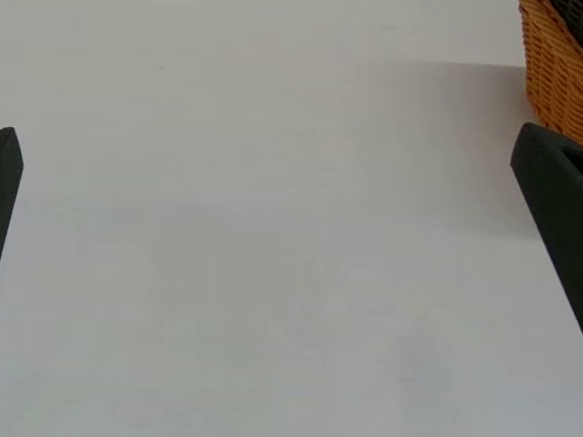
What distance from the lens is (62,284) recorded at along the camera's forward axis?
35.3 centimetres

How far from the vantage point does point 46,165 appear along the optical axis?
0.418 m

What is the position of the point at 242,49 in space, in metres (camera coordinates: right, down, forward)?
(-0.042, -0.144, 0.548)

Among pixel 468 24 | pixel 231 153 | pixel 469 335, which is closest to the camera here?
pixel 469 335

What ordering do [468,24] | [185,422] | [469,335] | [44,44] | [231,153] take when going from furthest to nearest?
[468,24] → [44,44] → [231,153] → [469,335] → [185,422]

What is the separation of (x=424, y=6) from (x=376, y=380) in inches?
17.03

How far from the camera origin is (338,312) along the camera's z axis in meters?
0.367

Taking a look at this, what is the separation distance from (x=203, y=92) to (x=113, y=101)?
7.0cm

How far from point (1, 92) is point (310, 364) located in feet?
1.002

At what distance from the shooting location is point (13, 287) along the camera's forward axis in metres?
0.347

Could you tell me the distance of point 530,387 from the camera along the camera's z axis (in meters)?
0.352

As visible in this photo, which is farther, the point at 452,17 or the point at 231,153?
the point at 452,17

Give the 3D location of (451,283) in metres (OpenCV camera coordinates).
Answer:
(0.091, 0.037, 0.395)

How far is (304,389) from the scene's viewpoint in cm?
33.1

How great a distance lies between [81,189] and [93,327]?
0.106 metres

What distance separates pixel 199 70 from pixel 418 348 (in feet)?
0.926

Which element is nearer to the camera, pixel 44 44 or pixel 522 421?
pixel 522 421

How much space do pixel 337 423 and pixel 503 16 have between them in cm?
47.9

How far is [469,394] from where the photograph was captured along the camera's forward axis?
0.343m

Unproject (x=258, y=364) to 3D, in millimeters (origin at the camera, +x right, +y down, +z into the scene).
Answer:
(-18, 73, 338)

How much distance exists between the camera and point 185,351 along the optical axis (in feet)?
1.102

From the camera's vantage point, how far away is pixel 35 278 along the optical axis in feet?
1.159

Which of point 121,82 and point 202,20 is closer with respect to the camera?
point 121,82
